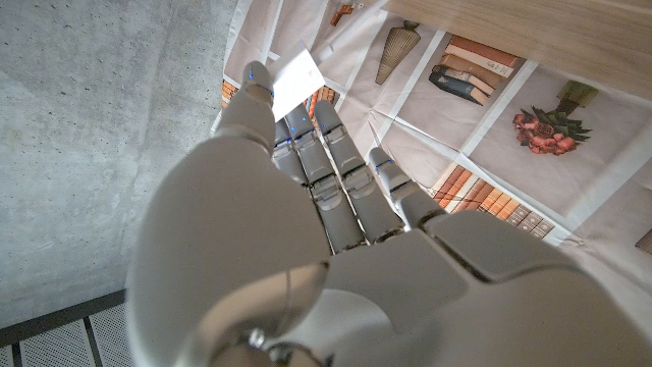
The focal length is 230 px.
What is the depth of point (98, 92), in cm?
73.9
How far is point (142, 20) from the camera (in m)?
0.726
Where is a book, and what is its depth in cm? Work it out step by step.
Pixel: (460, 88)
Endpoints: (430, 76), (487, 98)
Size in the image = √((487 - 430)² + (98 - 76)²) = 61 px
Physical size ≈ 11.7 cm
Distance from the camera = focal length · physical size / size in the image = 230 · 11.7 / 61 = 44.1 cm
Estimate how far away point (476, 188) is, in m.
0.440
